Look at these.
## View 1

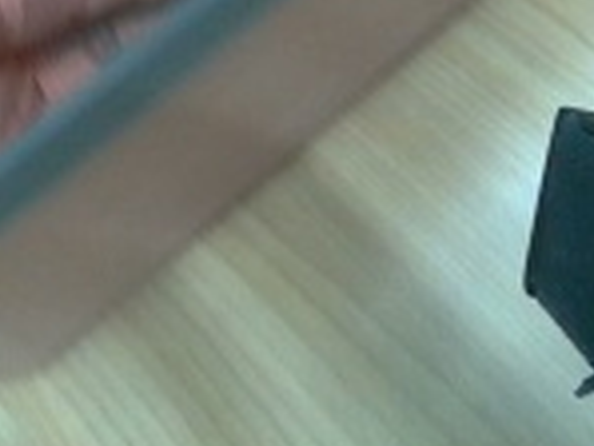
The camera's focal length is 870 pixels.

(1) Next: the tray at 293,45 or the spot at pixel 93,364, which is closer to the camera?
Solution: tray at 293,45
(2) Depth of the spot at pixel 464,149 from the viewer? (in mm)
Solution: 241
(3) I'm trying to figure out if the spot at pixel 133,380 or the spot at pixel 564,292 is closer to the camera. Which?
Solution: spot at pixel 564,292
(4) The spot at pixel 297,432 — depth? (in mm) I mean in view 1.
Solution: 219
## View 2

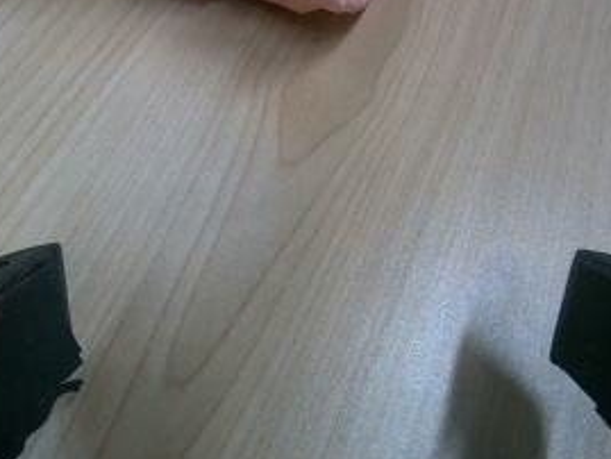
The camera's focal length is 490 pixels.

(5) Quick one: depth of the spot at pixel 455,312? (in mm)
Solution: 110
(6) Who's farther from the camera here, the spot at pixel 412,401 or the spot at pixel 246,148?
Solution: spot at pixel 246,148
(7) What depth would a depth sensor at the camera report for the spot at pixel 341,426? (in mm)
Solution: 96
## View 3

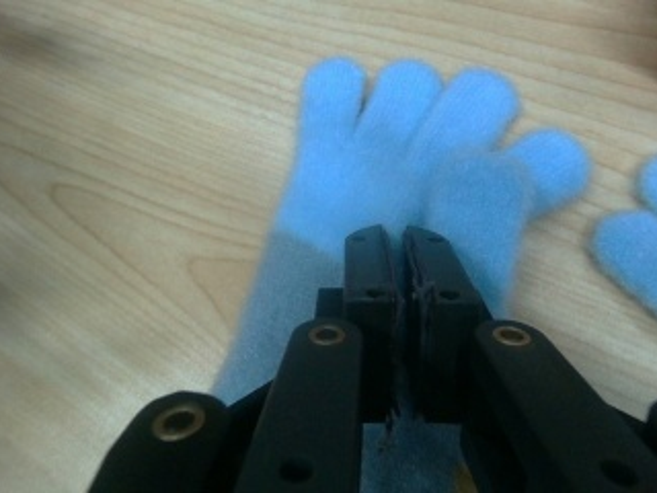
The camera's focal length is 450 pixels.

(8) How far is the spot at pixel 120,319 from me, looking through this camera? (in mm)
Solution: 128
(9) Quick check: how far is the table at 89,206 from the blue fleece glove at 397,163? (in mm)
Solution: 101
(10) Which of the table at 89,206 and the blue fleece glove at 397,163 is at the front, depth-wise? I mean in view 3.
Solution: blue fleece glove
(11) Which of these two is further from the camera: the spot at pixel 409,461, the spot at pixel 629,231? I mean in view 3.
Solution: spot at pixel 629,231
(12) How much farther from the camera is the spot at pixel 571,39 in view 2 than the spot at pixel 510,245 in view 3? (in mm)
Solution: 68
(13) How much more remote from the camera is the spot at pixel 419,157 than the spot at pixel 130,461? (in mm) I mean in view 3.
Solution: 53
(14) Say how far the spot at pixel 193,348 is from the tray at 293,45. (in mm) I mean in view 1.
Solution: 84
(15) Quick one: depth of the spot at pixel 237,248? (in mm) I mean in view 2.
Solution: 112
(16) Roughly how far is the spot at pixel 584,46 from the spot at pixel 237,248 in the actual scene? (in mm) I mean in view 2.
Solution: 123
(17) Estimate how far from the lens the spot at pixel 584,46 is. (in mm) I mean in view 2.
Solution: 156
